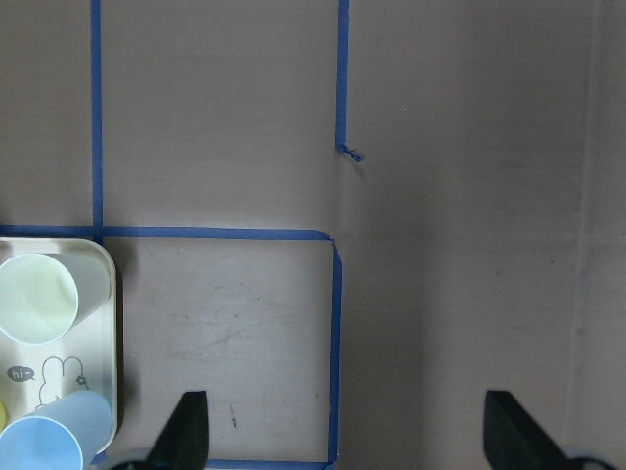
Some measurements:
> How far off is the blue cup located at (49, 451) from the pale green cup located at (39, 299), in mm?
147 mm.
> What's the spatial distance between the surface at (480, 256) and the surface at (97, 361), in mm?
403 mm.
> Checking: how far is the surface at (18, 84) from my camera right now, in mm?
445 mm.
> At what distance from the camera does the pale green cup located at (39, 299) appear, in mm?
452 mm.
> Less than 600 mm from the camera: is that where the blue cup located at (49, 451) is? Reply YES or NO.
YES.
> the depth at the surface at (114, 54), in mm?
442 mm.
